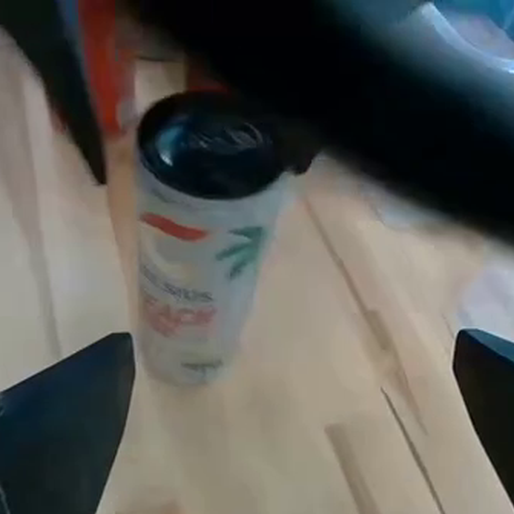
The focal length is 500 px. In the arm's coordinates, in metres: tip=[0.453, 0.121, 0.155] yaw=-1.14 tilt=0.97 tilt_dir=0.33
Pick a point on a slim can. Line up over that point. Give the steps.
Slim can: pixel (194, 238)
Going straight down, the gripper lands at: (227, 507)
Error right in the picture ≈ -0.027 m
Error up in the picture ≈ 0.063 m
Picture right, in the arm's axes = (cos(yaw), sin(yaw)) = (cos(-1.14), sin(-1.14)) = (0.418, -0.909)
Picture up, in the arm's axes = (-sin(yaw), cos(yaw)) = (0.909, 0.418)
Move = error right × picture right + error up × picture up = -0.027 × (0.418, -0.909) + 0.063 × (0.909, 0.418) = (0.046, 0.051) m
New position = tip + move = (0.453, 0.121) + (0.046, 0.051) = (0.499, 0.172) m
Length of the move = √(0.046² + 0.051²) = 0.069 m
Lined up before the move (within 0.02 m)? 0.069 ≥ 0.02, so no
